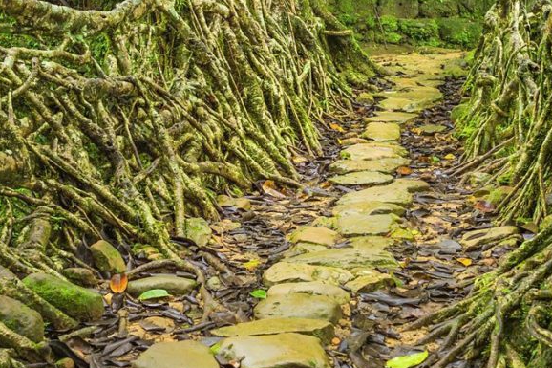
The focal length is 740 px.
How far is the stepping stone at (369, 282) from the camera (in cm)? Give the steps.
Edge pixels: (343, 288), (393, 277)
Real size ≈ 20.8 cm
Size in pixels = √((393 - 343)² + (288 - 277)²) = 51 px
Distance from the camera = focal length · real size / size in pixels = 740 · 20.8 / 51 = 301.8 cm
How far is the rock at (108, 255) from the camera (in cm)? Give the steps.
Edge pixels: (97, 240), (117, 274)
Real size ≈ 16.3 cm
Size in pixels = √((117 - 97)² + (274 - 240)²) = 39 px
Distance from the camera = focal length · real size / size in pixels = 740 · 16.3 / 39 = 309.3 cm
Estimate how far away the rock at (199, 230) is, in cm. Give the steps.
Edge pixels: (198, 217), (198, 246)
Real size ≈ 14.4 cm
Size in pixels = 246 - 217 = 29 px
Distance from the camera = focal length · real size / size in pixels = 740 · 14.4 / 29 = 367.4 cm
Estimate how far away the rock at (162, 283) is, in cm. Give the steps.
Edge pixels: (127, 285), (196, 284)
Real size ≈ 28.1 cm
Size in pixels = √((196 - 127)² + (285 - 284)²) = 69 px
Distance from the camera = focal length · real size / size in pixels = 740 · 28.1 / 69 = 301.4 cm
